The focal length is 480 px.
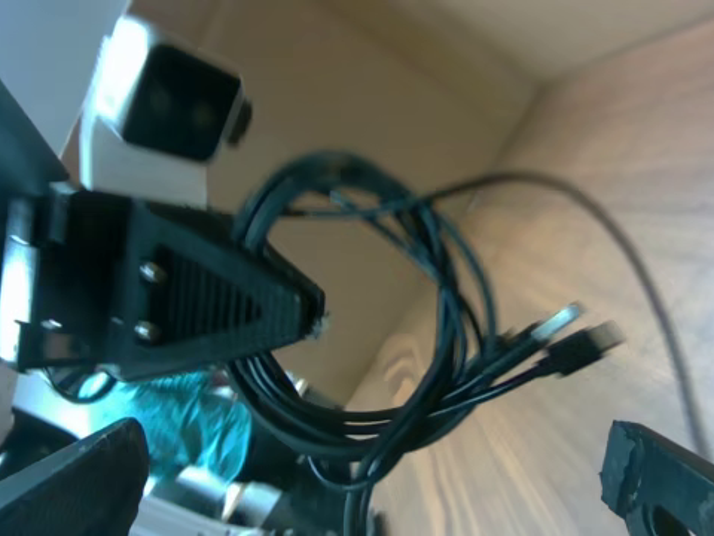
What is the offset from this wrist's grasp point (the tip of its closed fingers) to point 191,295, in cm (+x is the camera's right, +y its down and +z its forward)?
(-6.0, -2.6, 6.8)

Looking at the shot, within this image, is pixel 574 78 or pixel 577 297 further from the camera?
pixel 574 78

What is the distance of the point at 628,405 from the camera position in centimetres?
37.2

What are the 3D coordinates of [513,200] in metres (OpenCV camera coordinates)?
(0.258, -0.111, 0.777)

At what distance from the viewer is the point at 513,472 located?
45.8 centimetres

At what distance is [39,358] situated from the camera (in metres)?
0.173

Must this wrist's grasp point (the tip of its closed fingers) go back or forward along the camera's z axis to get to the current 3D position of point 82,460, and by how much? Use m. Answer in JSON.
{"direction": "back", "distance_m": 0.018}

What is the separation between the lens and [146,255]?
0.551 ft

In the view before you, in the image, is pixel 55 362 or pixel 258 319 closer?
pixel 258 319

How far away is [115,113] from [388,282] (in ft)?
2.741

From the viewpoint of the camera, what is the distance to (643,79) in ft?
1.941

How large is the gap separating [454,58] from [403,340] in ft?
1.817

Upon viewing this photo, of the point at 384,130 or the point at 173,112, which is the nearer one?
the point at 173,112

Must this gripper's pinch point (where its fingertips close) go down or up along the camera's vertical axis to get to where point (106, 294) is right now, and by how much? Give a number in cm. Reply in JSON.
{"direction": "up", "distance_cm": 2.5}

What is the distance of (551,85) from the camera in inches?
34.59

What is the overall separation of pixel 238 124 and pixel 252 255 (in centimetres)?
7.9

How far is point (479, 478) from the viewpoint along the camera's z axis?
19.68 inches

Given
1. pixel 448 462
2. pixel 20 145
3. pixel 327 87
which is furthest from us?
pixel 327 87

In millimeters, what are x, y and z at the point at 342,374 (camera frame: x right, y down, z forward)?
(-28, 228, 1037)

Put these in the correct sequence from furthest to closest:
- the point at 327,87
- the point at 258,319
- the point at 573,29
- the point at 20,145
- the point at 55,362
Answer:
the point at 327,87 → the point at 573,29 → the point at 20,145 → the point at 55,362 → the point at 258,319

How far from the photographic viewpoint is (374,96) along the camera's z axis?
93.8cm

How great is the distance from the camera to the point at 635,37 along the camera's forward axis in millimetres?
638

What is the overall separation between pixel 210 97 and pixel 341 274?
80.5cm

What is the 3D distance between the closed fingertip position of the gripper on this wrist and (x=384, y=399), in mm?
801

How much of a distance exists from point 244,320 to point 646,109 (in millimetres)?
586

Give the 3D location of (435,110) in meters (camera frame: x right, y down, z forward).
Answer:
(0.155, -0.309, 0.942)

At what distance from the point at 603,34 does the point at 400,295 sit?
57.8 centimetres
